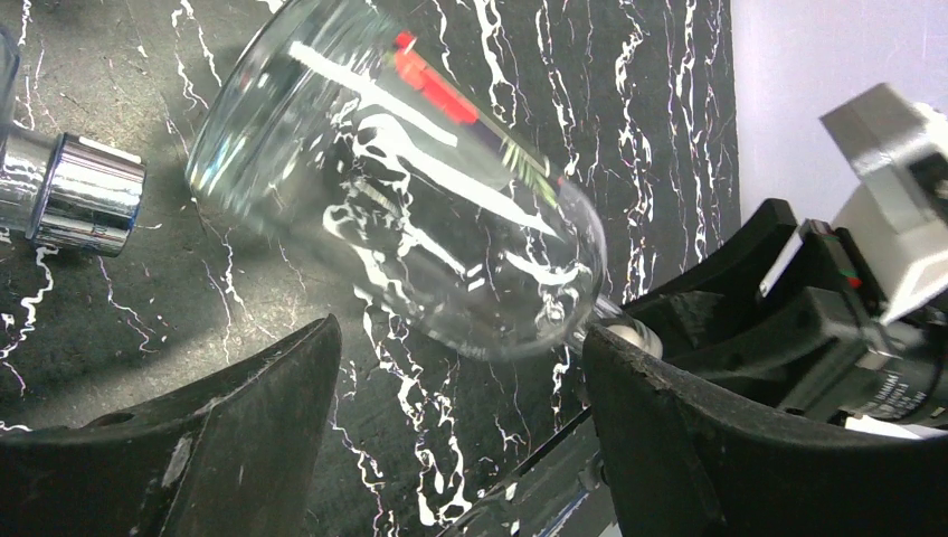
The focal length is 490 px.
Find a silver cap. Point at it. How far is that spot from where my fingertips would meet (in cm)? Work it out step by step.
Where the fingertips would meet: at (457, 331), depth ≈ 14.9 cm
Silver cap: at (87, 207), depth ≈ 13.9 cm
Forward = object depth - fingertip depth = 13.9 - 14.9 = -1.0 cm
Right of the fingertips ≈ -10.7 cm
Down from the fingertips ≈ -3.7 cm
Straight-line distance = √(forward² + right² + down²) = √((-1.0)² + (-10.7)² + (-3.7)²) = 11.4 cm
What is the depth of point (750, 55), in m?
0.579
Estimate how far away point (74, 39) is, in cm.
17.4
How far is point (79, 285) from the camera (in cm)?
18.0
